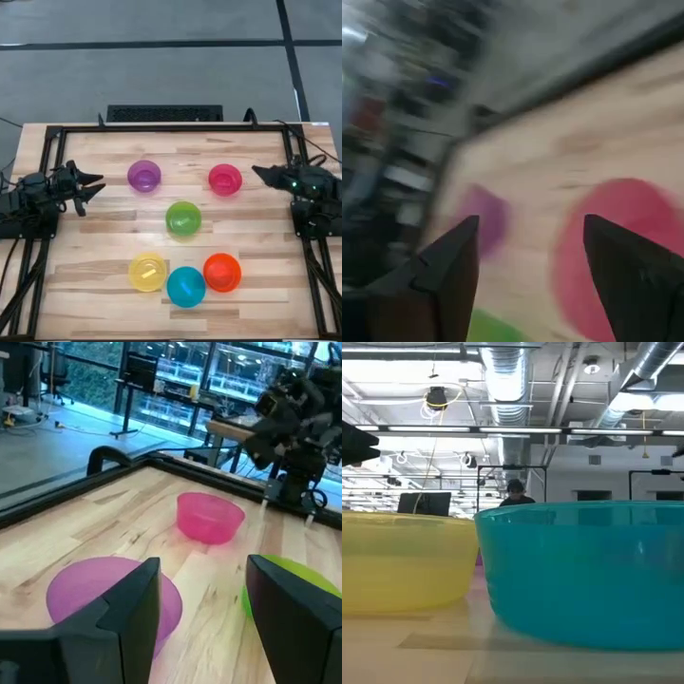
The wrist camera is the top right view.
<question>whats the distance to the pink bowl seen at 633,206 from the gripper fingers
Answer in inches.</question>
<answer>Around 7.7 inches to the pink bowl seen at 633,206.</answer>
